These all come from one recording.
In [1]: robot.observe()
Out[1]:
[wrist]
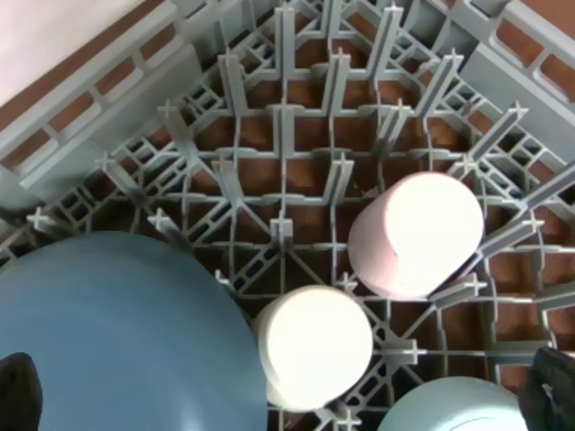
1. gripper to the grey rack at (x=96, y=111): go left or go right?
Left, that's it.
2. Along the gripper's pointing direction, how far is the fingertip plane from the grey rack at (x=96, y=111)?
About 0.279 m, forward only.
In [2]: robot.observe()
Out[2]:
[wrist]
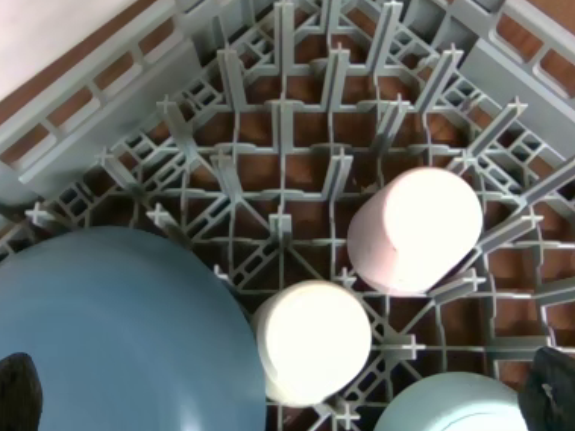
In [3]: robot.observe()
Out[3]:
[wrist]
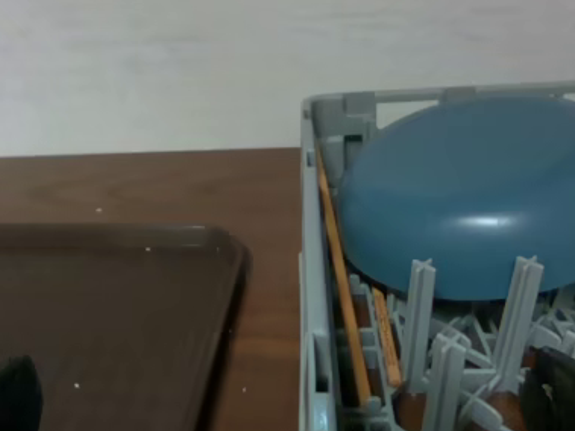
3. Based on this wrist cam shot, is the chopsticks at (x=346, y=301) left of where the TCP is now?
no
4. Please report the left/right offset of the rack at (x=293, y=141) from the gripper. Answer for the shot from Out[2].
Probably 0.014 m right.
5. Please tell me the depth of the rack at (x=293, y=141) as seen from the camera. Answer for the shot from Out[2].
Depth: 0.396 m.
